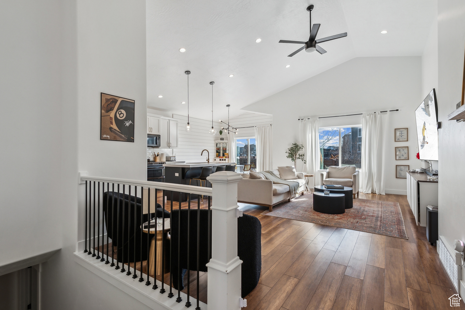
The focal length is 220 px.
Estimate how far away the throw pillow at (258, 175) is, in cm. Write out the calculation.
Opposite edges: (249, 177), (265, 178)
Actual span ≈ 36.0 cm
Span in the image = √((265 - 249)² + (178 - 177)²) = 16 px
Distance from the camera = focal length · actual span / span in the image = 220 · 36.0 / 16 = 495.0 cm
